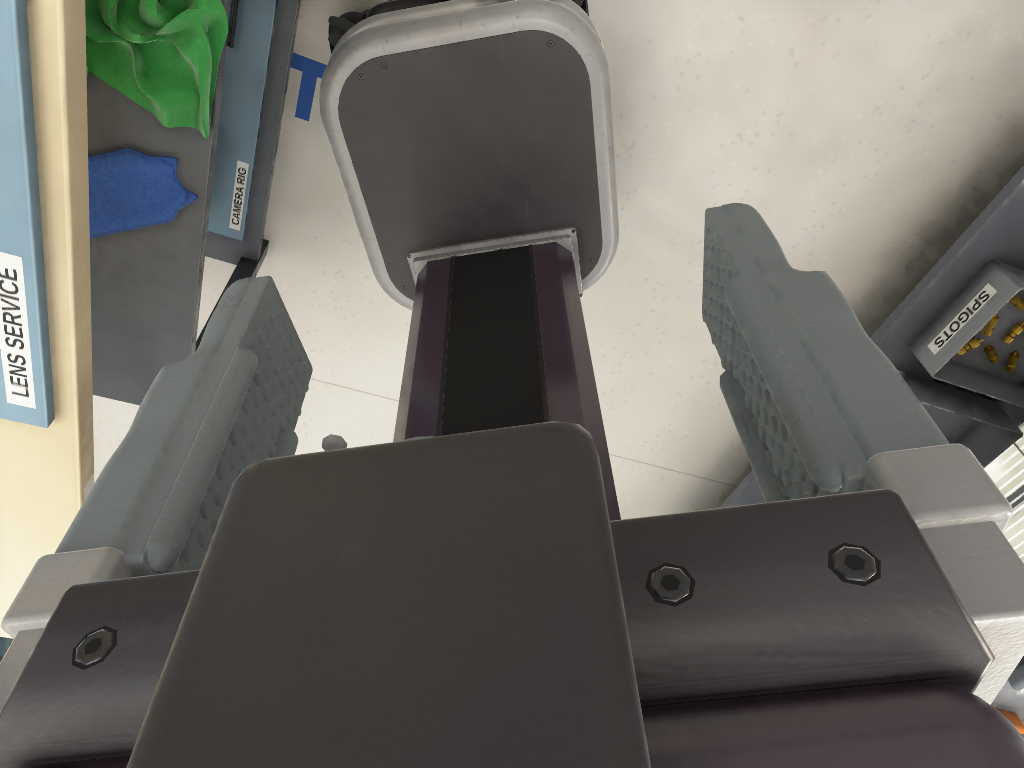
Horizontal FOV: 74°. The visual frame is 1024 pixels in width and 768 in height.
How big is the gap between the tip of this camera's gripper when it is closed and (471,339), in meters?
0.73

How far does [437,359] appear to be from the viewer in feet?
2.84

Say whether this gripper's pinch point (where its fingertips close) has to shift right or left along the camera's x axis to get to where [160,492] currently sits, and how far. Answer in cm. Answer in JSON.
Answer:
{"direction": "left", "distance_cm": 4.9}

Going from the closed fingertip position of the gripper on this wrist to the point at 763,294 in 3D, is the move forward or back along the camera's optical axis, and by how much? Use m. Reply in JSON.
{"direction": "back", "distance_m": 0.039}

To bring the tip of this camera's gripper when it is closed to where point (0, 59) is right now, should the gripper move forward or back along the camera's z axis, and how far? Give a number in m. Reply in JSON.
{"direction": "forward", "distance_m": 0.179}

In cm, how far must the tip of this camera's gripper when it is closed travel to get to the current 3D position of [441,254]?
93.0

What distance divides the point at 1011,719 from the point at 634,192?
3.249 ft

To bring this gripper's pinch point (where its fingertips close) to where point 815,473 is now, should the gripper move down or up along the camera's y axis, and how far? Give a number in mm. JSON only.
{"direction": "down", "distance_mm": 32}

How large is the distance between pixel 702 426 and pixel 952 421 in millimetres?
521

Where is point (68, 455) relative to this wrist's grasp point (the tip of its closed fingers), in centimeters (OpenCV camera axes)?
(-34.3, 7.7, 37.6)

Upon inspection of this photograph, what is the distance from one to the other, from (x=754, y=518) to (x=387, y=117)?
963 millimetres

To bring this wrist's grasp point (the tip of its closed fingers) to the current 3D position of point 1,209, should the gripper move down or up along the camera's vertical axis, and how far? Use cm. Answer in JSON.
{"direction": "up", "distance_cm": 7.8}

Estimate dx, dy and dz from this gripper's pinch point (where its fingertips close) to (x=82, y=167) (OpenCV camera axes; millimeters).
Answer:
(-249, -107, 245)

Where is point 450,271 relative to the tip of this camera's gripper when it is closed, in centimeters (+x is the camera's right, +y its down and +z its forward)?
(-8.8, -14.8, 86.6)

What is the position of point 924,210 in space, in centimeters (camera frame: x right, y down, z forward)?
(79.9, -33.6, 132.0)

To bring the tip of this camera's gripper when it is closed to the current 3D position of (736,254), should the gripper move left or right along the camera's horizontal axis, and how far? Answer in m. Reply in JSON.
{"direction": "right", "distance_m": 0.047}

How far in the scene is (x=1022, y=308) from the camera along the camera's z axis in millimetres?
1190

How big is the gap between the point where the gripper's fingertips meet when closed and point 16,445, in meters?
0.53

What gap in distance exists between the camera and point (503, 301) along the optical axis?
0.94m

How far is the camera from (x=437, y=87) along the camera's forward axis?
2.988 ft
